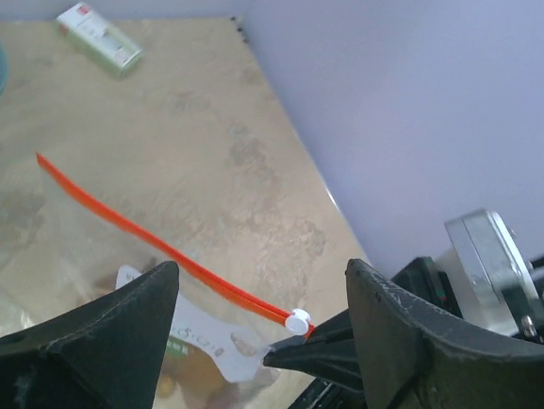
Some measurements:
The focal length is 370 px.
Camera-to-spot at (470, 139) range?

0.597 m.

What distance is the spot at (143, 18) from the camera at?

0.675 m.

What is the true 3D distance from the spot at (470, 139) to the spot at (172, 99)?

0.513 m.

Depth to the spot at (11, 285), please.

0.430 m.

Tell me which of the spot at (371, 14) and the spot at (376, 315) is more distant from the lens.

The spot at (371, 14).

